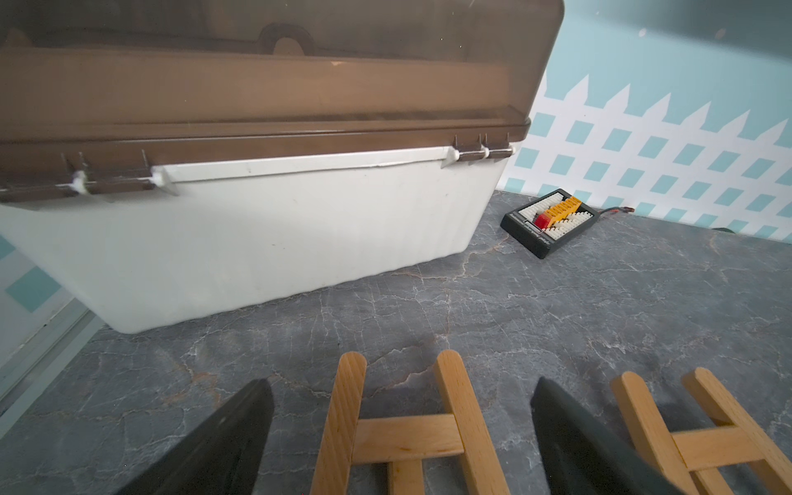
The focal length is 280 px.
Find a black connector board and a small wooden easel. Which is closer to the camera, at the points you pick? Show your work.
Black connector board: at (534, 238), depth ≈ 32.9 cm
Small wooden easel: at (394, 440), depth ≈ 15.6 cm
Depths: 15.6 < 32.9
Closer: small wooden easel
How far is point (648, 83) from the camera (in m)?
0.368
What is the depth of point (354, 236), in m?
0.214
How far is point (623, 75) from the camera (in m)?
0.364
